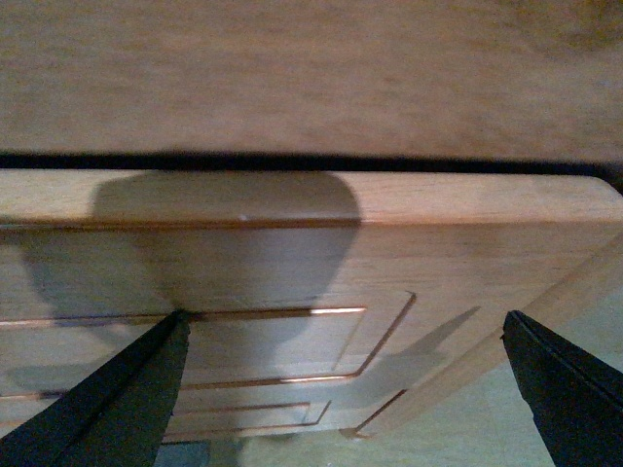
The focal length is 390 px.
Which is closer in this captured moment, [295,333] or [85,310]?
[85,310]

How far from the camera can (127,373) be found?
0.244 ft

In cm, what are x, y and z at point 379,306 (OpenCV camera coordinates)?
(1.8, 1.9, 10.6)

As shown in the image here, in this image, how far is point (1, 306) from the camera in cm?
8.6

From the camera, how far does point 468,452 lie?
1.392ft

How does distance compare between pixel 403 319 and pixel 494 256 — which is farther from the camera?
pixel 403 319

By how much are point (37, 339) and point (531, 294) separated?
0.135m

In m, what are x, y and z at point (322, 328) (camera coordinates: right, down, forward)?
(0.003, 0.026, 0.113)

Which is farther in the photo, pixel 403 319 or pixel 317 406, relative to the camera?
pixel 317 406

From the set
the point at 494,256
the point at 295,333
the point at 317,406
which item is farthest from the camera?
the point at 317,406

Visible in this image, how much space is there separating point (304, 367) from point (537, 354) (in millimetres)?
78

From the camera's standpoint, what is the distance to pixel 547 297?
11.3 centimetres

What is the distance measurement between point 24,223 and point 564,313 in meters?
0.143

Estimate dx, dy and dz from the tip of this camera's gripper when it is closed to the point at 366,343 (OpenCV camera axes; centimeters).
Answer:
(1.0, 1.2, 2.7)

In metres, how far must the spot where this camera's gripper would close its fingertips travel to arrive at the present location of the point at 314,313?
0.009

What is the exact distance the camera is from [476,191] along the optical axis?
81 mm

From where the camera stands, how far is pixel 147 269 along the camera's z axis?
80mm

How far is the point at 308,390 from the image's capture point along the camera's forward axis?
0.552 feet

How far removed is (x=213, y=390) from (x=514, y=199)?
0.418ft

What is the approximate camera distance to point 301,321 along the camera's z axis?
10.8 cm

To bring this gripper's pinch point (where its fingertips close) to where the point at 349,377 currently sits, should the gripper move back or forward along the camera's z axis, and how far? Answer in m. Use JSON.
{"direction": "forward", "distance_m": 0.058}

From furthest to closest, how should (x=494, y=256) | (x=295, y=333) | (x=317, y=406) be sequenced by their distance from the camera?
(x=317, y=406), (x=295, y=333), (x=494, y=256)

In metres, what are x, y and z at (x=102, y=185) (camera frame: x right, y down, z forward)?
(-0.038, -0.010, 0.070)

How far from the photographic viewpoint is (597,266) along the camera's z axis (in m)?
0.101

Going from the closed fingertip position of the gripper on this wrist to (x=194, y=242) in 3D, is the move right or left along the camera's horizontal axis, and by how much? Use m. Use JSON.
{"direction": "left", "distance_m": 0.030}

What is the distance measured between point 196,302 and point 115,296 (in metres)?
0.018
